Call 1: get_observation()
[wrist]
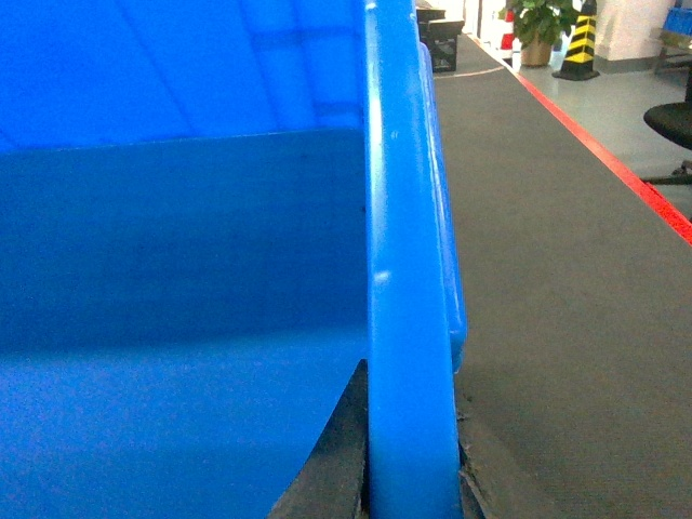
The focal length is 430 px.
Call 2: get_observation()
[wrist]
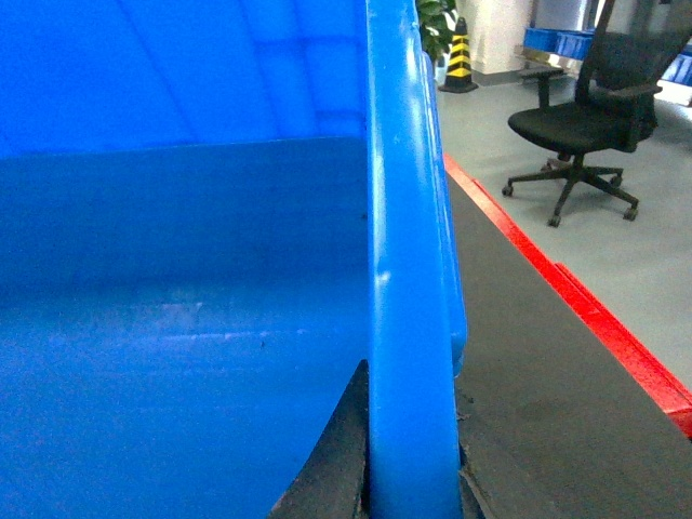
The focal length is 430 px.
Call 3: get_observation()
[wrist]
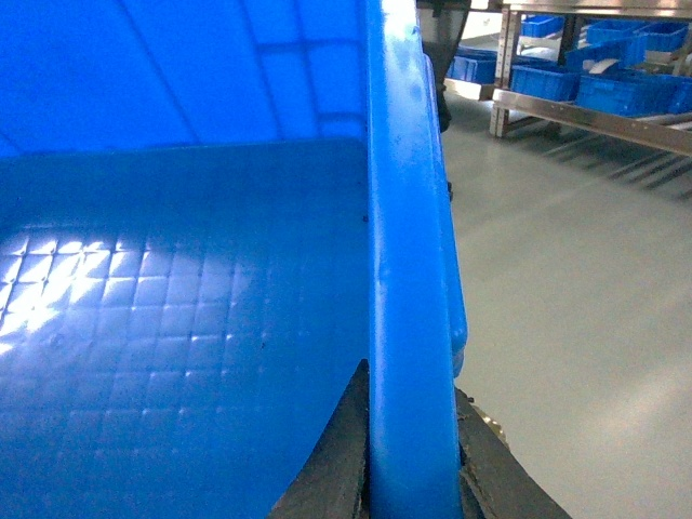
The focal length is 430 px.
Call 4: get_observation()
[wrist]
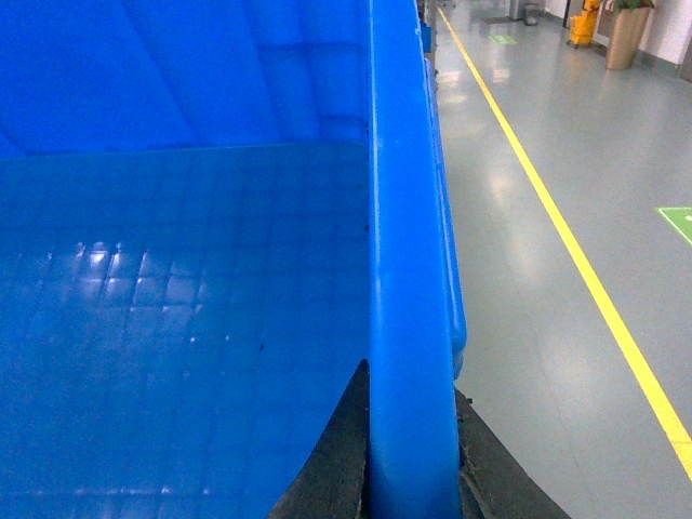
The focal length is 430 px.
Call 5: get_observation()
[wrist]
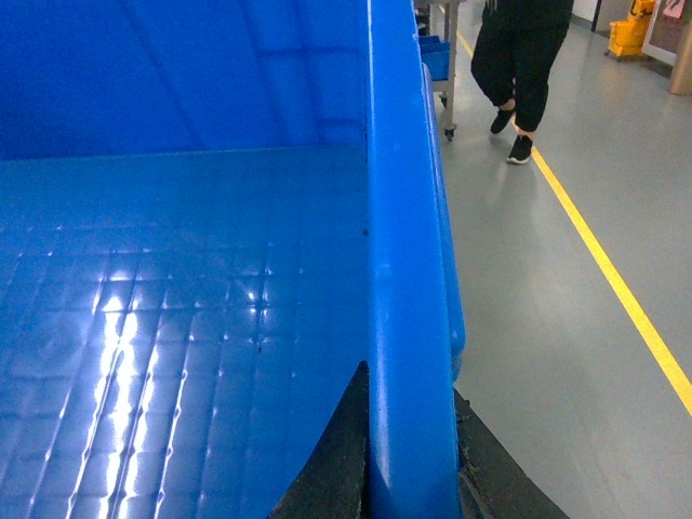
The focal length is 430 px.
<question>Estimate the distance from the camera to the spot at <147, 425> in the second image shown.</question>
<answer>Maybe 242 mm.</answer>
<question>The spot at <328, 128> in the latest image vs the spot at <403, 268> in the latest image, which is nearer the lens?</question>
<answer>Going with the spot at <403, 268> in the latest image.</answer>
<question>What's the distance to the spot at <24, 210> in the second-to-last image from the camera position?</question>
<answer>About 310 mm.</answer>
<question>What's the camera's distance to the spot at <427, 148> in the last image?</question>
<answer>It's about 107 mm away.</answer>
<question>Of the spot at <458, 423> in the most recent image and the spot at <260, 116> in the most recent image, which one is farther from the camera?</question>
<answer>The spot at <260, 116> in the most recent image.</answer>
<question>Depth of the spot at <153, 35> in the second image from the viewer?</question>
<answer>Somewhere near 238 mm.</answer>
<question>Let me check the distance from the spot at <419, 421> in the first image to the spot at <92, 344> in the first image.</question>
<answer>About 258 mm apart.</answer>
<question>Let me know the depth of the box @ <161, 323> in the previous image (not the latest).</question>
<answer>It's 264 mm away.</answer>
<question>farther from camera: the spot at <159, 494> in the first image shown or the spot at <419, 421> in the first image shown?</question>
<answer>The farther one is the spot at <159, 494> in the first image shown.</answer>
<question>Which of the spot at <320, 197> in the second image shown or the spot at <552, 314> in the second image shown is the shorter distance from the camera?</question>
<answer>I'd say the spot at <320, 197> in the second image shown.</answer>
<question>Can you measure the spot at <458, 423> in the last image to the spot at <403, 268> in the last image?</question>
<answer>They're about 31 mm apart.</answer>
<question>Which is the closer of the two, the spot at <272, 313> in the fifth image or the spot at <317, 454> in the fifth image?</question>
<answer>It looks like the spot at <317, 454> in the fifth image is nearer.</answer>
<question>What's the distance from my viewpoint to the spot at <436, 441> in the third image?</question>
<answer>It's 73 mm away.</answer>
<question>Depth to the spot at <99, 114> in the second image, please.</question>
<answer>290 mm or so.</answer>
